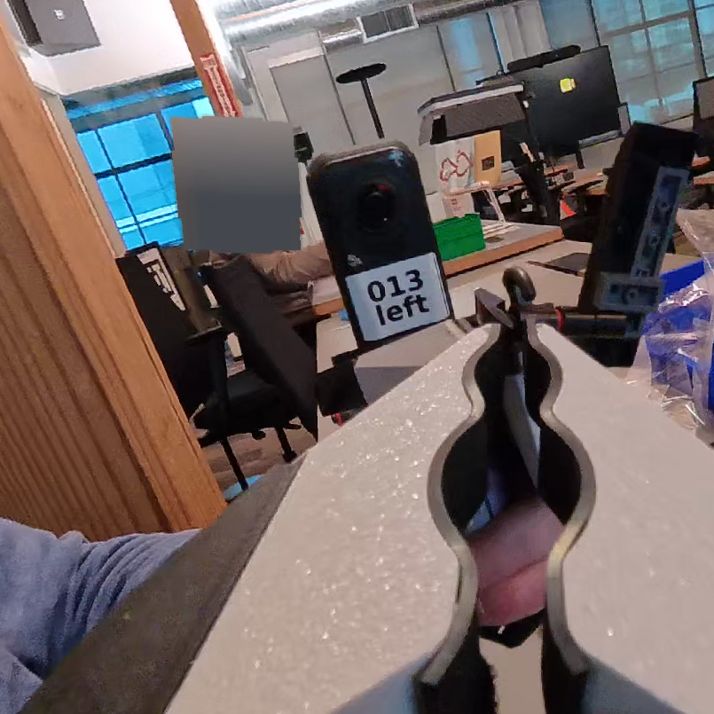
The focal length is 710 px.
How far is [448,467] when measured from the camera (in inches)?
3.73

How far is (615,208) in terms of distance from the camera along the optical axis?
0.479 feet

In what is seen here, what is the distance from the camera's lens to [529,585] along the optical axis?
241 millimetres

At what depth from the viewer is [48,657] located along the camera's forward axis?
0.413 metres

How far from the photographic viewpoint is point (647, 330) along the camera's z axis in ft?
2.275

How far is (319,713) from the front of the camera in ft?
0.212
